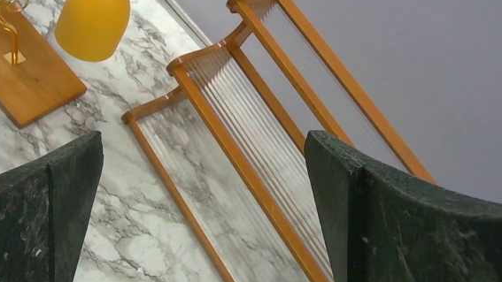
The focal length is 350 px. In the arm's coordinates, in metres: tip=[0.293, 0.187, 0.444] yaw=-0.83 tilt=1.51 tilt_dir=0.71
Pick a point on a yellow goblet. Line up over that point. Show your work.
Yellow goblet: pixel (96, 12)
Where the gripper would land: (68, 275)
Gap right in the picture ≈ -0.056 m (measured in the arm's xy plane; from this camera angle, the point appears right of the landing spot)
Gap up in the picture ≈ 0.235 m
Picture right, in the arm's axes = (cos(yaw), sin(yaw)) = (cos(-0.83), sin(-0.83)) = (0.675, -0.738)
Picture up, in the arm's axes = (-sin(yaw), cos(yaw)) = (0.738, 0.675)
Move = gap right × picture right + gap up × picture up = -0.056 × (0.675, -0.738) + 0.235 × (0.738, 0.675) = (0.136, 0.200) m
Target = tip + move = (0.293, 0.187) + (0.136, 0.200) = (0.429, 0.387) m
Distance to move = √(0.136² + 0.200²) = 0.242 m
Lined up before the move (within 0.02 m)? 0.242 ≥ 0.02, so no
